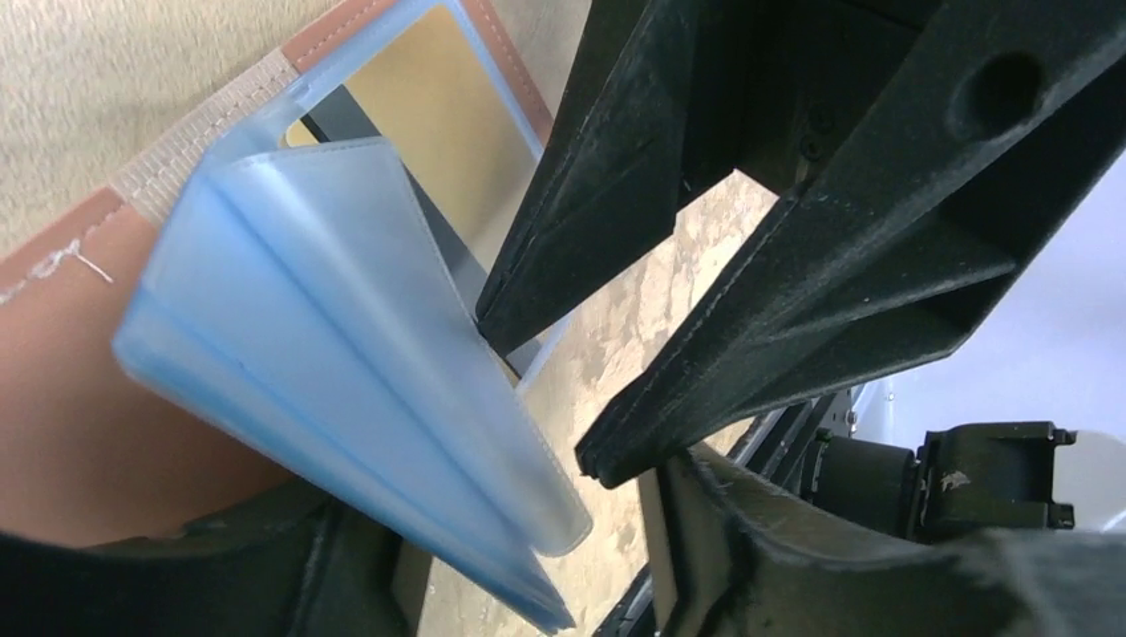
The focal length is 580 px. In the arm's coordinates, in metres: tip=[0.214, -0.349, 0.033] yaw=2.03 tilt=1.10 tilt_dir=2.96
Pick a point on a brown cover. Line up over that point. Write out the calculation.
Brown cover: pixel (81, 439)
Where the gripper would land: (471, 402)
Gap right in the image: about -0.088 m
Gap up in the image: about 0.005 m, after correcting for the viewing angle (in raw pixels, the point is below the landing spot)
Image right, in the arm's axes = (cos(yaw), sin(yaw)) = (cos(2.03), sin(2.03)) = (-0.443, 0.896)
Image up, in the arm's axes = (-sin(yaw), cos(yaw)) = (-0.896, -0.443)
Move = gap right * image right + gap up * image up = -0.088 * (-0.443, 0.896) + 0.005 * (-0.896, -0.443) = (0.035, -0.081) m
Target = tip + move = (0.214, -0.349) + (0.035, -0.081) = (0.249, -0.430) m
Length of the move = sqrt(0.035^2 + (-0.081)^2) = 0.088 m
Lined up before moving (within 0.02 m)? 0.088 >= 0.02, so no
